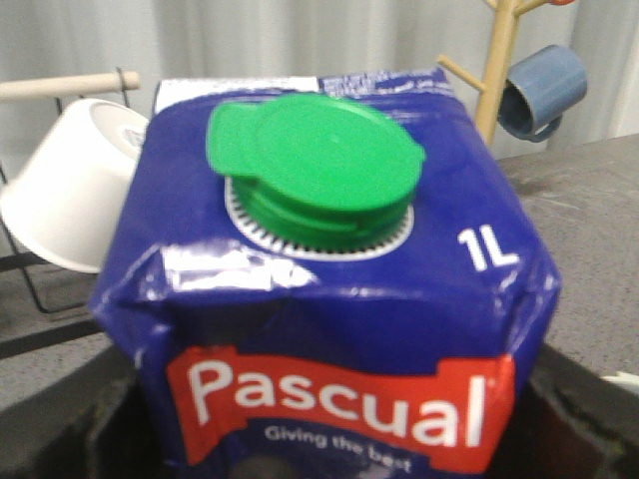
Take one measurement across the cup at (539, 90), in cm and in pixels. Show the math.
Real span ≈ 6.7 cm
Edges: (511, 67), (564, 111)
Apparent span = √((564 − 511)² + (111 − 67)²) = 69 px
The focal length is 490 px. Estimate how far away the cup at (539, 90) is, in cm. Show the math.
Depth = focal length × real span / apparent span = 490 × 6.7 / 69 = 47.6 cm
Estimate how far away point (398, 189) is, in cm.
6.5
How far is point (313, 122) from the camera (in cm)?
7.2
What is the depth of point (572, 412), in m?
0.070
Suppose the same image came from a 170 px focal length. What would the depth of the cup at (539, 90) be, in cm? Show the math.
Depth = focal length × real span / apparent span = 170 × 6.7 / 69 = 16.5 cm
